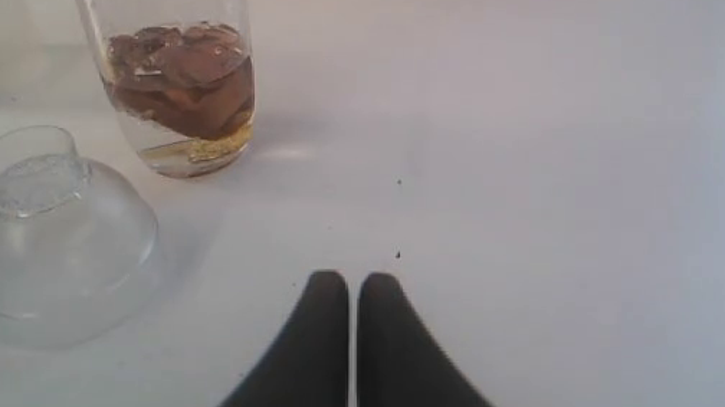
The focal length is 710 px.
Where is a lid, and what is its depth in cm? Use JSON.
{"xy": [59, 236], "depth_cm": 30.6}
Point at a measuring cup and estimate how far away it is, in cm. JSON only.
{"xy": [166, 19], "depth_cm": 34.3}
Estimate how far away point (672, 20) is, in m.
0.539
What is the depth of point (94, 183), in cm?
32.4
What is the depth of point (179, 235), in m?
0.374
